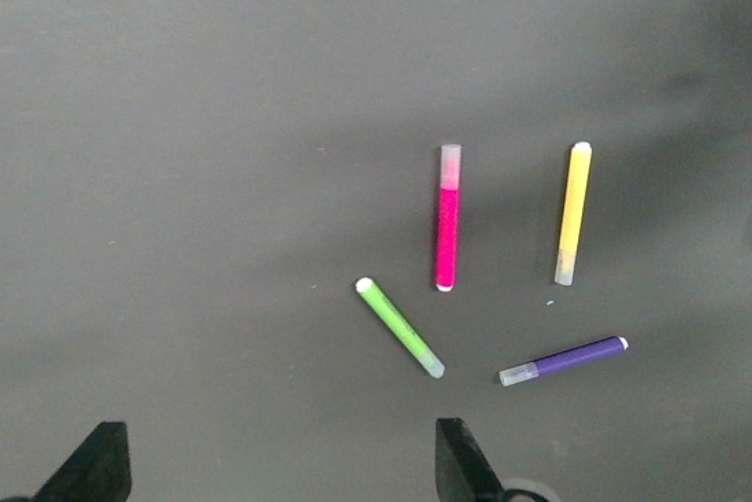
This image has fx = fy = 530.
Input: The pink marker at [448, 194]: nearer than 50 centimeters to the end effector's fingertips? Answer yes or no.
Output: yes
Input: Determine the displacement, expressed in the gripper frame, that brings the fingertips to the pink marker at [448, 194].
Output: right: 12.0 centimeters; up: 8.8 centimeters; forward: 29.1 centimeters
